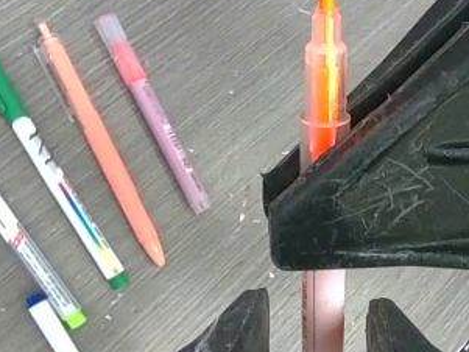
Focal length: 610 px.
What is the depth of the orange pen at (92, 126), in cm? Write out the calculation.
Real size ≈ 14.4 cm
Endpoints: (40, 23), (162, 265)
Size in the image = √((162 - 40)² + (265 - 23)²) = 271 px
Depth = focal length · real size / size in the image = 610 · 14.4 / 271 = 32.4 cm
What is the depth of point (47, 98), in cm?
32.3
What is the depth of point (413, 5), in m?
0.431
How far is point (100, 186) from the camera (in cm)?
32.9
